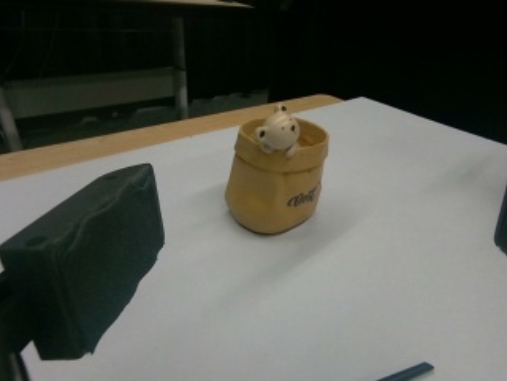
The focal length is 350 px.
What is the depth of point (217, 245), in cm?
27.2
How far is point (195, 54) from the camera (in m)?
2.229
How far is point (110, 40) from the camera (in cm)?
175.4
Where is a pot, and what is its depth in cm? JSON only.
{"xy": [278, 186], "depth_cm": 26.5}
